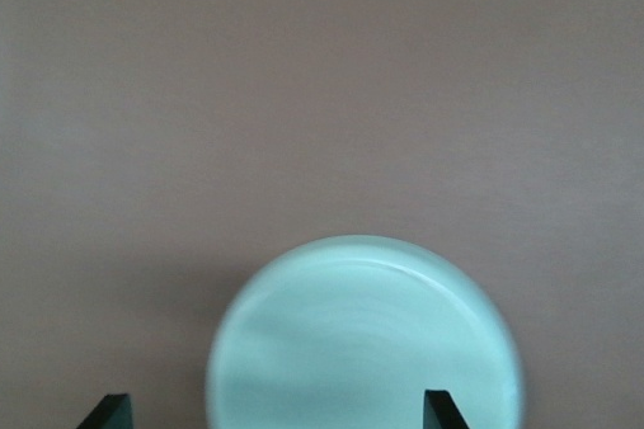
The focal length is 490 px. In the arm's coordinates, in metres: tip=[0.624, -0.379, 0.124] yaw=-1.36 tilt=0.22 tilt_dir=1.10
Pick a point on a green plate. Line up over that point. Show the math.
Green plate: pixel (365, 369)
Spot straight below the gripper: (330, 333)
Gap right in the picture ≈ 0.019 m
Gap up in the picture ≈ -0.020 m
Picture right, in the arm's axes = (cos(yaw), sin(yaw)) = (cos(-1.36), sin(-1.36)) = (0.209, -0.978)
Picture up, in the arm's axes = (-sin(yaw), cos(yaw)) = (0.978, 0.209)
Move = gap right × picture right + gap up × picture up = 0.019 × (0.209, -0.978) + (-0.020) × (0.978, 0.209) = (-0.016, -0.023) m
Target = tip + move = (0.624, -0.379) + (-0.016, -0.023) = (0.608, -0.402) m
Length of the move = √((-0.016)² + (-0.023)²) = 0.028 m
Lined up already (within 0.02 m)? 0.028 ≥ 0.02, so no
